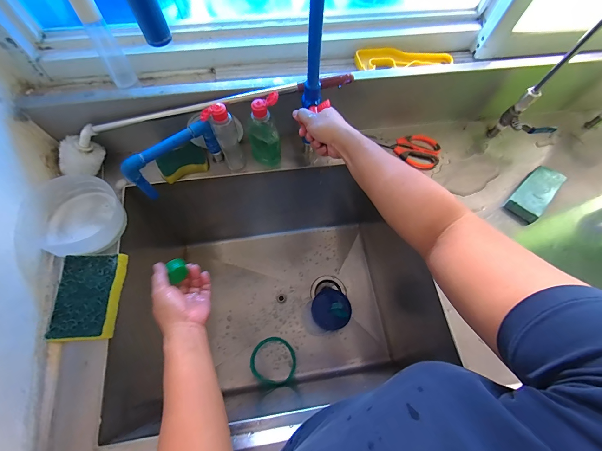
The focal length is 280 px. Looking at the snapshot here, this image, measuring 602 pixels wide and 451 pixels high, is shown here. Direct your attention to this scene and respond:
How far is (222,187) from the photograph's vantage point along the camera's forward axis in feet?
4.734

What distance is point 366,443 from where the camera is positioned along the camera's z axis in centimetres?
24.1

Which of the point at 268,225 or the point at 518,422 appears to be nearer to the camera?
the point at 518,422

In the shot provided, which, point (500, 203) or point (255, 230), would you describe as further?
point (255, 230)

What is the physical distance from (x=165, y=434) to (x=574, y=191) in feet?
3.114

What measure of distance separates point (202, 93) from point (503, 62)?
62.6 cm

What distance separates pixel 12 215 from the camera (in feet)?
1.532

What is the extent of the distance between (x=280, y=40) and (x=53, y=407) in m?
0.737

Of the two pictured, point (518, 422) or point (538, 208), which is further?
point (538, 208)

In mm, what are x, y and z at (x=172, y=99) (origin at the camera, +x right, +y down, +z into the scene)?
(-238, -233, 519)

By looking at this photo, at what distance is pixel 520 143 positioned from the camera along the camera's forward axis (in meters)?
0.679

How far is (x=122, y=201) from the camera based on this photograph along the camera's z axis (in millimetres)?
584

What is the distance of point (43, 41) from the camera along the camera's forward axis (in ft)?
1.723

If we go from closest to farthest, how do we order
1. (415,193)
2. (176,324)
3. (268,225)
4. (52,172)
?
(415,193) → (176,324) → (52,172) → (268,225)

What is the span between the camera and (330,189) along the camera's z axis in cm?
127.6

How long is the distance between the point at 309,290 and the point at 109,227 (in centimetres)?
57.8

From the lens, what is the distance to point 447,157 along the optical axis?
0.661 m

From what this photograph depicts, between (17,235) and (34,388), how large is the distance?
0.808 ft

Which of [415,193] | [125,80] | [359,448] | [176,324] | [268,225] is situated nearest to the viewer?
[359,448]

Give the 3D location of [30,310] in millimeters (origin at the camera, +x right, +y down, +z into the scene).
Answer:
(-447, 141, 464)

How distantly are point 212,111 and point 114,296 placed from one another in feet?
1.203

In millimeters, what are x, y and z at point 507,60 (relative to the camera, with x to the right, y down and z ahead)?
(438, -349, 594)

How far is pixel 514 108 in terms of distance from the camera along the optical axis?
61.1 centimetres
